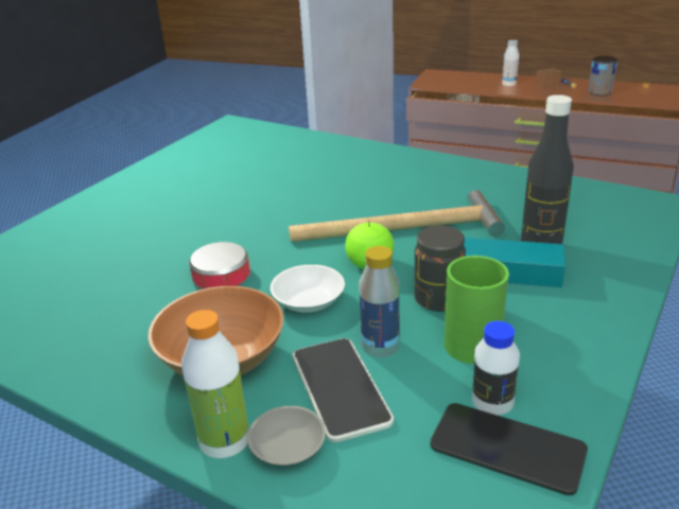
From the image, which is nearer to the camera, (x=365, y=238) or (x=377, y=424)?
(x=377, y=424)

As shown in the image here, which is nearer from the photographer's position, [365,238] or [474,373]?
[474,373]

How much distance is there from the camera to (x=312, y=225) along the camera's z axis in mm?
1071

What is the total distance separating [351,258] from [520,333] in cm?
25.7

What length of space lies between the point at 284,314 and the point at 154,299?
0.19 metres

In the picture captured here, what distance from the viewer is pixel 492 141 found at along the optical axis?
7.718ft

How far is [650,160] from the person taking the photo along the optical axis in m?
2.19

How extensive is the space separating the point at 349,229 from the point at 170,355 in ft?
1.21

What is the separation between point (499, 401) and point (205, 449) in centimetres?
31.4

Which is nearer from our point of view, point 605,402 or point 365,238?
point 605,402

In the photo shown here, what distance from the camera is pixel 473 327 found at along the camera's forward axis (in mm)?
789

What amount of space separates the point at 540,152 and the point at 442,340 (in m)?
0.29

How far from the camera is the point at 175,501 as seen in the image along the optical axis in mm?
1505

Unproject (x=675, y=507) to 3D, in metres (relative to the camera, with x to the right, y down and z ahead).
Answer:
(0.696, 0.525, 1.439)

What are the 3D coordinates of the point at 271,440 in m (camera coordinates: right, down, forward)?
(-0.072, 0.196, 0.724)

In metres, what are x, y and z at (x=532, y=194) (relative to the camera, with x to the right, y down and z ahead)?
(0.268, -0.083, 0.962)

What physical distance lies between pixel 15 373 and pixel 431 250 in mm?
535

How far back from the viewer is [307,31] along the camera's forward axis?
2.23 meters

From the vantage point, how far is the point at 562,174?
931 mm

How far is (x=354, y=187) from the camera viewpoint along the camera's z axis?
1234 millimetres

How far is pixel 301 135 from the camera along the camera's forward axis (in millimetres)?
1458
